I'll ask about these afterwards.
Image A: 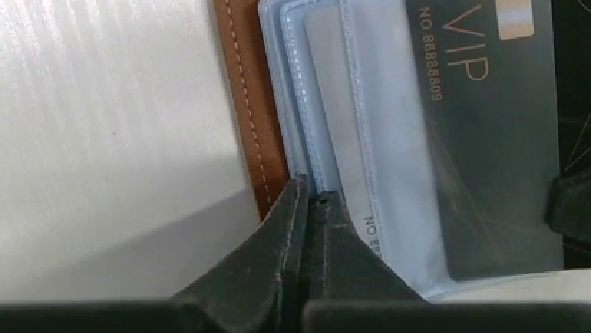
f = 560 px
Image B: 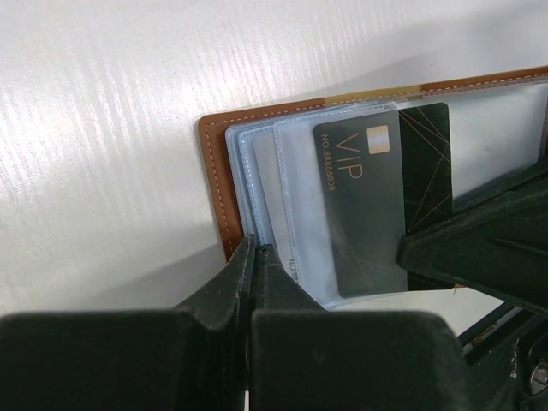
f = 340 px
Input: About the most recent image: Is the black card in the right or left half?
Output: Right
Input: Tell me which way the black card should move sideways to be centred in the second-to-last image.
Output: Left
